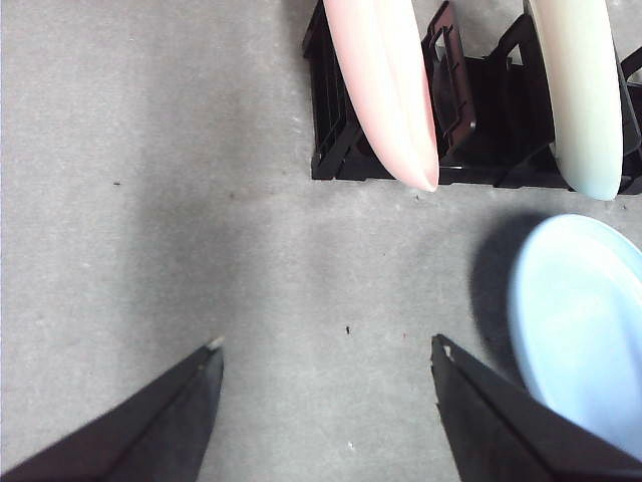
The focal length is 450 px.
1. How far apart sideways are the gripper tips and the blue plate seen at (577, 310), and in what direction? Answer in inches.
7.9 inches to the right.
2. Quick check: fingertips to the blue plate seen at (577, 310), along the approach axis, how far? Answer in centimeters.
22.2 centimeters.
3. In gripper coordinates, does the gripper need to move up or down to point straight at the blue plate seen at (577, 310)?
Down.
